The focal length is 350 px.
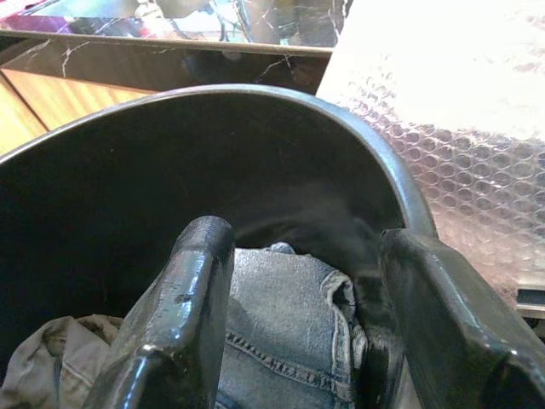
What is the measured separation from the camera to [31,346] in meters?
0.274

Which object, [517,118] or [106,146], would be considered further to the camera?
[106,146]

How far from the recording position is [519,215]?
0.168 metres

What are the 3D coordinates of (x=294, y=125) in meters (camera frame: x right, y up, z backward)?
(0.012, 0.049, -0.218)

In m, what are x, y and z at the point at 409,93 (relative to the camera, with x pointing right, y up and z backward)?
(0.072, 0.060, -0.188)

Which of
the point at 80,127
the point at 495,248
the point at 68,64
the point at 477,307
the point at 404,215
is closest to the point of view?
the point at 477,307

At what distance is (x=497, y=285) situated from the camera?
183 mm

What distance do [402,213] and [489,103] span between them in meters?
0.078

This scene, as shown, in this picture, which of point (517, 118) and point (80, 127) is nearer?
point (517, 118)

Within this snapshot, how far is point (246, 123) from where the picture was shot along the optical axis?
246 mm

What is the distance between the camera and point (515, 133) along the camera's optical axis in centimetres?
16.1

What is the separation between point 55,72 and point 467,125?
1025 millimetres

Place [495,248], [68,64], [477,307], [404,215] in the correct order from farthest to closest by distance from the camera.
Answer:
[68,64]
[495,248]
[404,215]
[477,307]

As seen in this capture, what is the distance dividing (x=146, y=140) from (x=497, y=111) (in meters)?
0.227

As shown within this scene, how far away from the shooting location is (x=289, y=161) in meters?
0.245

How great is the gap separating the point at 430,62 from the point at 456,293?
0.477 feet

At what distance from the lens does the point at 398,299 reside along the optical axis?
88mm

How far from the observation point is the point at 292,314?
29.8cm

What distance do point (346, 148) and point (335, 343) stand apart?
0.554ft

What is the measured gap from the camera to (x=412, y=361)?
0.257ft

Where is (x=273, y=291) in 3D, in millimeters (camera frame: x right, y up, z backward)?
(-2, -79, -314)

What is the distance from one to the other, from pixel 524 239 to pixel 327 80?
0.482 ft

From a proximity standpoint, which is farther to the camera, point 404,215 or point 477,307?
point 404,215
